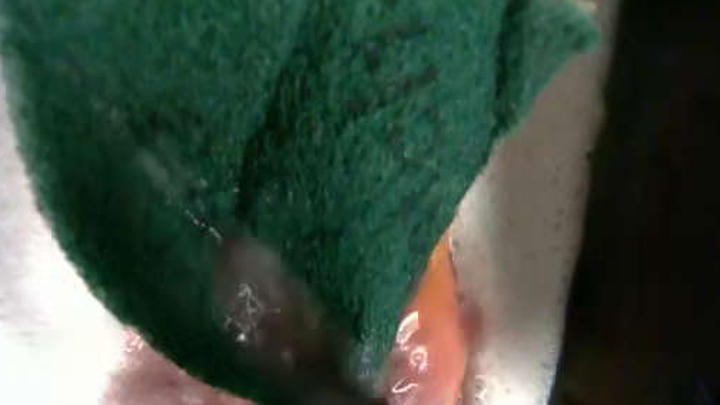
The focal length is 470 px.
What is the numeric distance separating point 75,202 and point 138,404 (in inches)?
1.63

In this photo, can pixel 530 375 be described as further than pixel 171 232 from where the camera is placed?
Yes

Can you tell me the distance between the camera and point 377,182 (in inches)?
2.90

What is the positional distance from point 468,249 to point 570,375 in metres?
0.038

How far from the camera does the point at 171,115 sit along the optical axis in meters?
0.068

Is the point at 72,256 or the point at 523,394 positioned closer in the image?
the point at 72,256

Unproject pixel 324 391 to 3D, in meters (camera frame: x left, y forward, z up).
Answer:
(0.006, 0.075, -0.031)

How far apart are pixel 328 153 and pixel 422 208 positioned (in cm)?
1.9

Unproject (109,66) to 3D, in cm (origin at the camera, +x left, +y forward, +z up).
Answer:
(3.7, 6.6, 2.0)

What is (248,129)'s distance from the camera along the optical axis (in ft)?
0.227

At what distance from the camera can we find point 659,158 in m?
0.080

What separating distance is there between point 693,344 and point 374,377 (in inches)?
2.06

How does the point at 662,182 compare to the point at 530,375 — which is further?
the point at 530,375

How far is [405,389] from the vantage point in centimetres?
8.9

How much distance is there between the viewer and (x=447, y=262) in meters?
0.088

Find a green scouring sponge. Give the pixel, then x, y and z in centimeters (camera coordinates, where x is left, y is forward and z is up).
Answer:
(255, 149), at (1.6, 7.0, 0.8)

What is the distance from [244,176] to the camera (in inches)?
2.79

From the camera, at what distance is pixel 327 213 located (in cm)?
7.3
